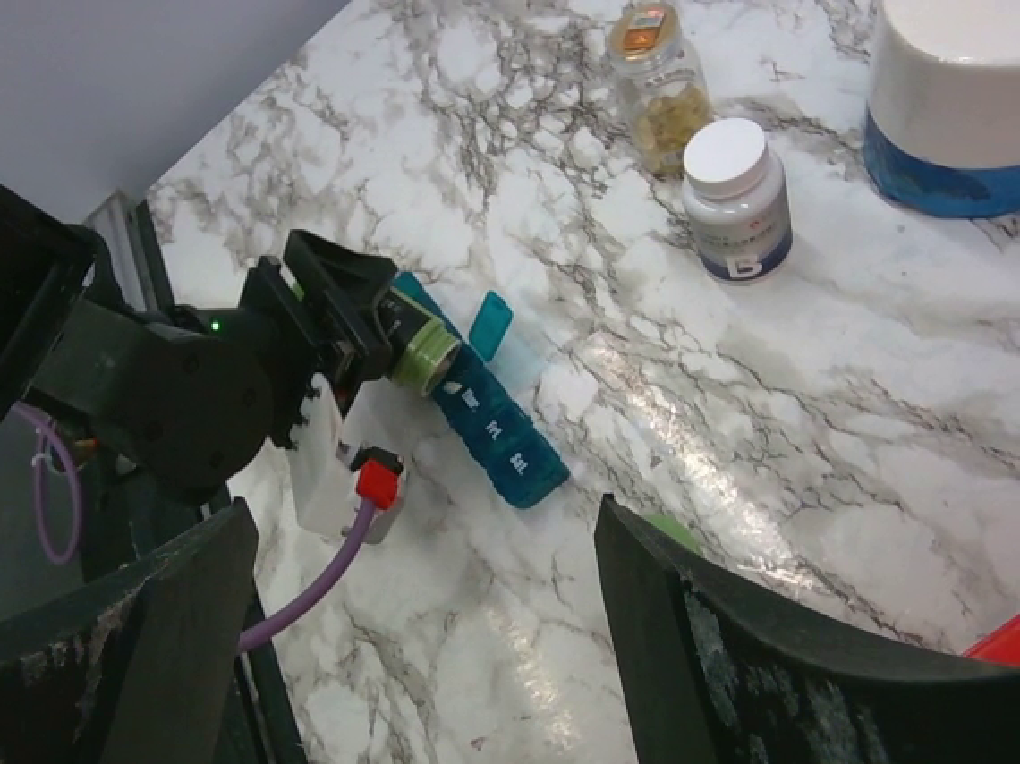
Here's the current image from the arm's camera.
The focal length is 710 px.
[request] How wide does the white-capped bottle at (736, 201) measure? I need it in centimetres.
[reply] 5.0 centimetres.
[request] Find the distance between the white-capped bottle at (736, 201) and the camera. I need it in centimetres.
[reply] 34.7 centimetres.
